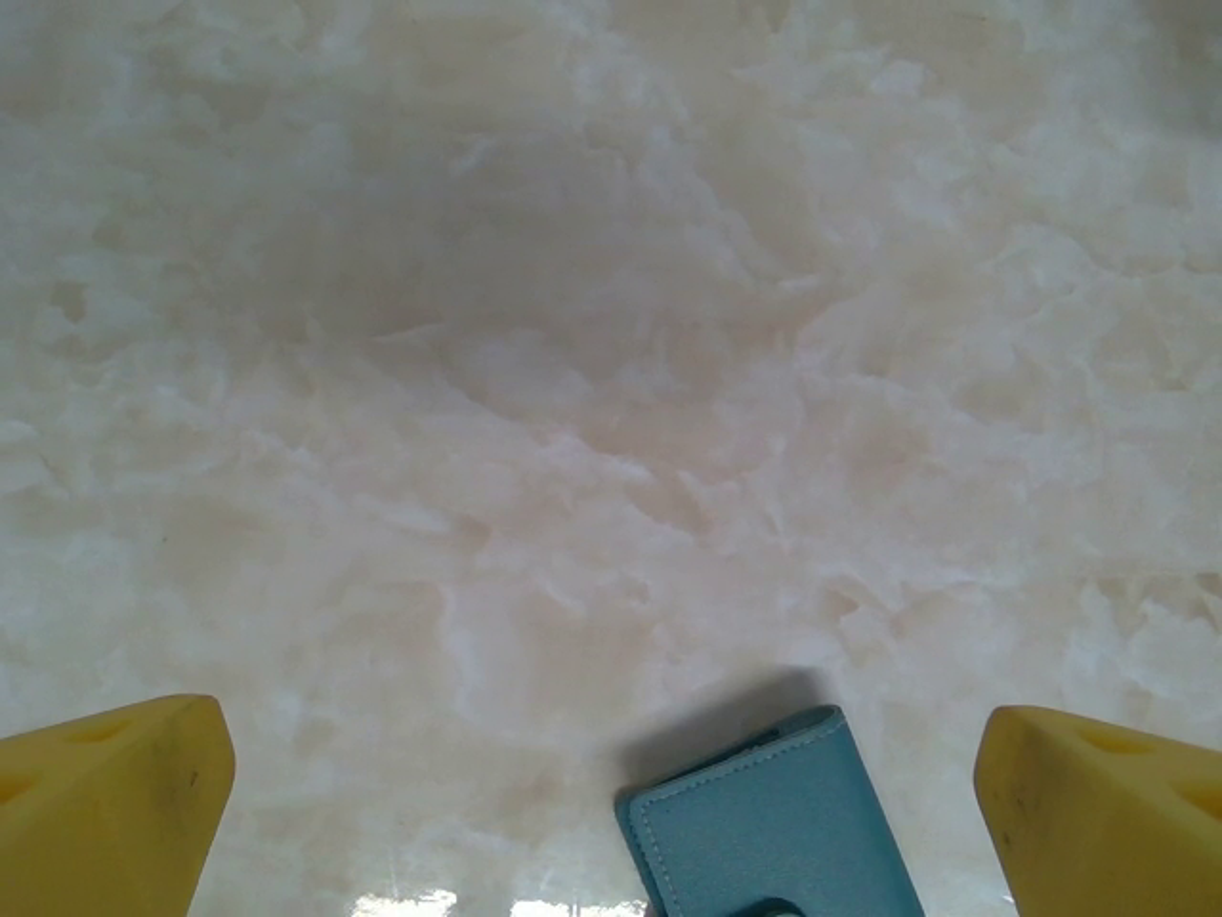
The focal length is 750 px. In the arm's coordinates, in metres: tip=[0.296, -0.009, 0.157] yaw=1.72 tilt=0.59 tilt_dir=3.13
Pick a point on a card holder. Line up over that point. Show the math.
Card holder: pixel (770, 830)
Spot straight below the gripper: (553, 633)
Offset right in the picture ≈ 0.063 m
Offset up in the picture ≈ -0.055 m
Picture right, in the arm's axes = (cos(yaw), sin(yaw)) = (cos(1.72), sin(1.72)) = (-0.149, 0.989)
Picture up, in the arm's axes = (-sin(yaw), cos(yaw)) = (-0.989, -0.149)
Move = offset right × picture right + offset up × picture up = 0.063 × (-0.149, 0.989) + (-0.055) × (-0.989, -0.149) = (0.045, 0.071) m
Goal = tip + move = (0.296, -0.009) + (0.045, 0.071) = (0.341, 0.062) m
Distance to move = √(0.045² + 0.071²) = 0.084 m
Lined up before the move (within 0.02 m)? 0.084 ≥ 0.02, so no
